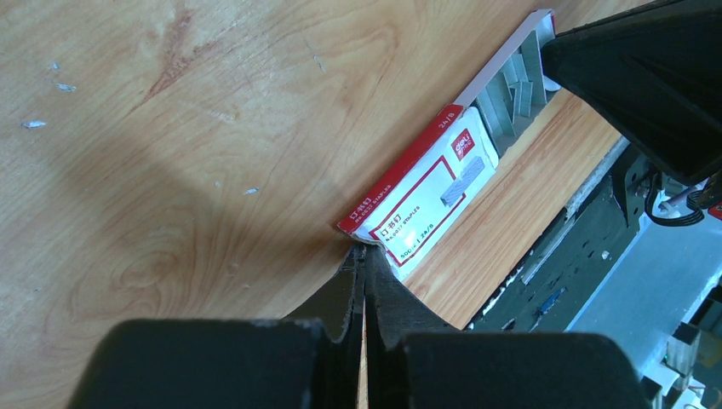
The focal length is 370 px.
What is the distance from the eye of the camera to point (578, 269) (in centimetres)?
27.7

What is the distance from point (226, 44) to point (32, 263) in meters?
0.08

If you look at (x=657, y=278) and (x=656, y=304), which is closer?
(x=657, y=278)

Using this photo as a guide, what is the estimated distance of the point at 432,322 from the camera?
0.252ft

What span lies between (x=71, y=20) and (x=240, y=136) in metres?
0.04

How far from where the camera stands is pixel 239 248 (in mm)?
124

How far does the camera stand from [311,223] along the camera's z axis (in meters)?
0.14

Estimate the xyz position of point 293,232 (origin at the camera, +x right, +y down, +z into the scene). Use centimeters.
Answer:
(-2.7, 0.9, 13.3)

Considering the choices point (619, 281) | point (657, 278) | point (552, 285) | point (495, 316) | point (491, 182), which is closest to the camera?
point (491, 182)

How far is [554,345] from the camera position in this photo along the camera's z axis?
0.03 m

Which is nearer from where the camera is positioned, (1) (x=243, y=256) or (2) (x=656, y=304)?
(1) (x=243, y=256)

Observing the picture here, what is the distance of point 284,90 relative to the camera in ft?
0.37

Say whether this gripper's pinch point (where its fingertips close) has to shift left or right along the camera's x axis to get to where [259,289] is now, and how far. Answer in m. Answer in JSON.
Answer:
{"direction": "left", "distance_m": 0.038}

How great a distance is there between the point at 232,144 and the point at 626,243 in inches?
13.11

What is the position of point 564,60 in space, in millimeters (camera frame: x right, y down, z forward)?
(84, -63, 155)

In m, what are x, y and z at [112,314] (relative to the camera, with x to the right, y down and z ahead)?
(-0.076, 0.032, 0.108)

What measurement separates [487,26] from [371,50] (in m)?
0.06

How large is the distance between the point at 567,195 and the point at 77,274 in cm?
25.2

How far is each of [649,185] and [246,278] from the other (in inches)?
11.81

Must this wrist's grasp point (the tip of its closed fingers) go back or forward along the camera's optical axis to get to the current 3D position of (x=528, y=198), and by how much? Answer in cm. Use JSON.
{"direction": "forward", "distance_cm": 6.3}

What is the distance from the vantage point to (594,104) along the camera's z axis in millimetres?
155

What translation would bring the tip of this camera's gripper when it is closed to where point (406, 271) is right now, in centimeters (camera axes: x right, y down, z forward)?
(1.8, 0.9, 0.7)

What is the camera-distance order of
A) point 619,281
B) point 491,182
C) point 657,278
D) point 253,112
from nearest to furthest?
point 253,112 < point 491,182 < point 619,281 < point 657,278

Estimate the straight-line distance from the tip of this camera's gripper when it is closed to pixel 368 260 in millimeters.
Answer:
26

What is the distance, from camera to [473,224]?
192mm

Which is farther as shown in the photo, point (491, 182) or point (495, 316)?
point (495, 316)

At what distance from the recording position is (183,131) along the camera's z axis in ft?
0.33
